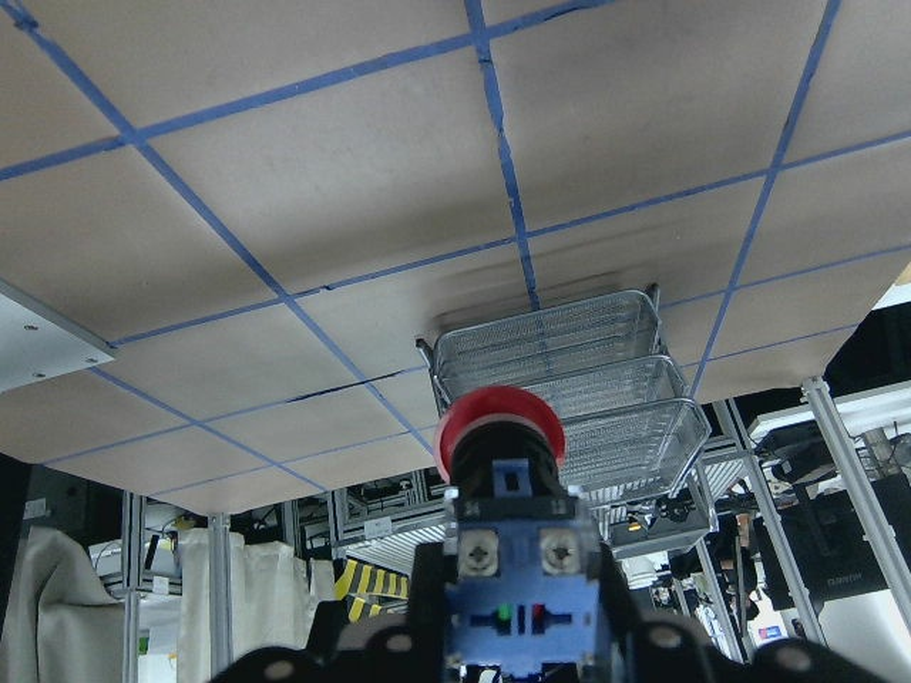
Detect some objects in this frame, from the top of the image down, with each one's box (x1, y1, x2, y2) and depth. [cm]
- grey metal plate: [0, 280, 114, 393]; 61.9 cm
- metal shelving rack: [423, 290, 710, 507]; 76.2 cm
- metal wire basket rack: [524, 356, 686, 421]; 77.5 cm
- metal wire basket rack: [561, 398, 710, 502]; 81.0 cm
- white curtain: [0, 526, 124, 683]; 187.5 cm

